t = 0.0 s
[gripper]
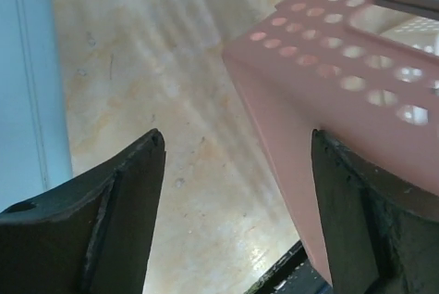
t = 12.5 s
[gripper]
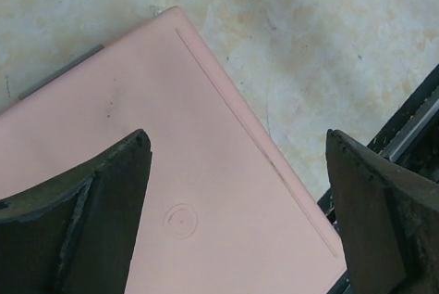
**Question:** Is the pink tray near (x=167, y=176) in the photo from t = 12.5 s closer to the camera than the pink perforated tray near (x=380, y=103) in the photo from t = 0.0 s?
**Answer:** No

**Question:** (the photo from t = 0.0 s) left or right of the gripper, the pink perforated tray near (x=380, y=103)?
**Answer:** Right

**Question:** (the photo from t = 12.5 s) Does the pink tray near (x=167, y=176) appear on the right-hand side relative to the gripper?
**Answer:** No

